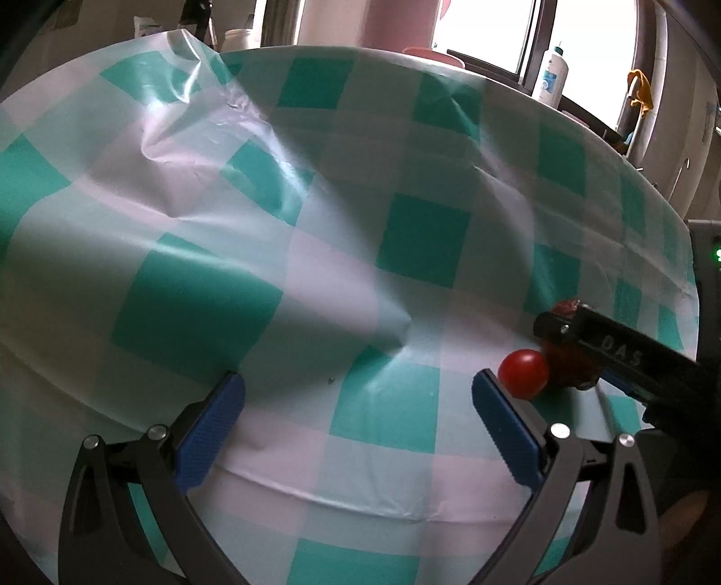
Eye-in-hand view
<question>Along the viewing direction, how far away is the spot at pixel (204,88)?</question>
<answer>Approx. 13.3 centimeters.</answer>
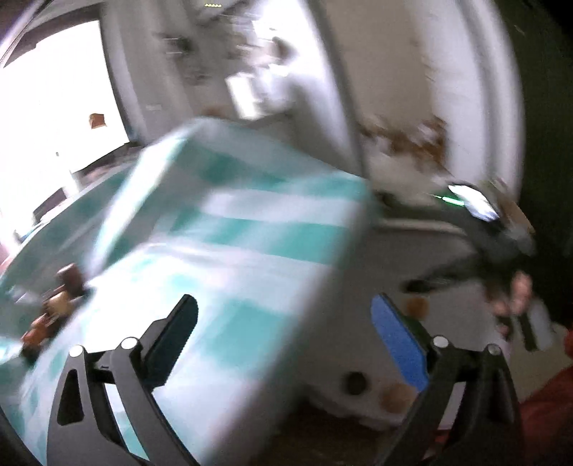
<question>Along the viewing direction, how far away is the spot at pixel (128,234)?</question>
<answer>Approx. 31.4 centimeters.</answer>
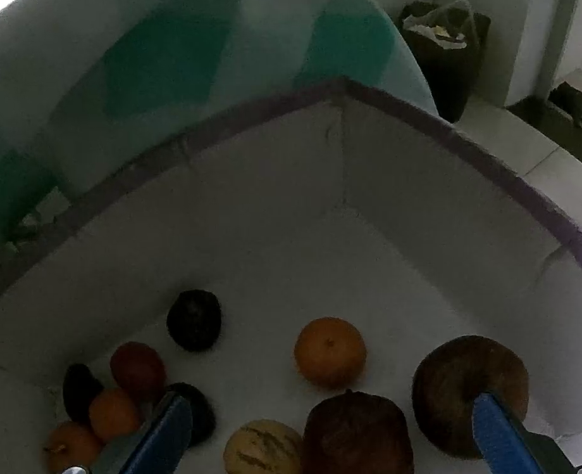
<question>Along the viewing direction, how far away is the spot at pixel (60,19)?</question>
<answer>Approx. 10.7 centimeters.</answer>
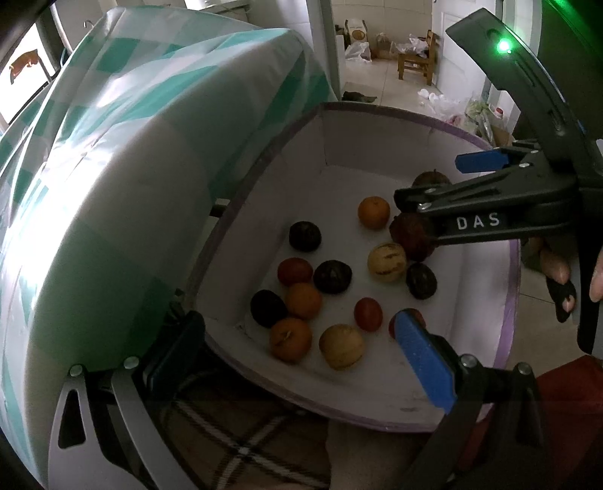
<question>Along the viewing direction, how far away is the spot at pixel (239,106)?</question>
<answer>Approx. 12.0 centimeters.</answer>
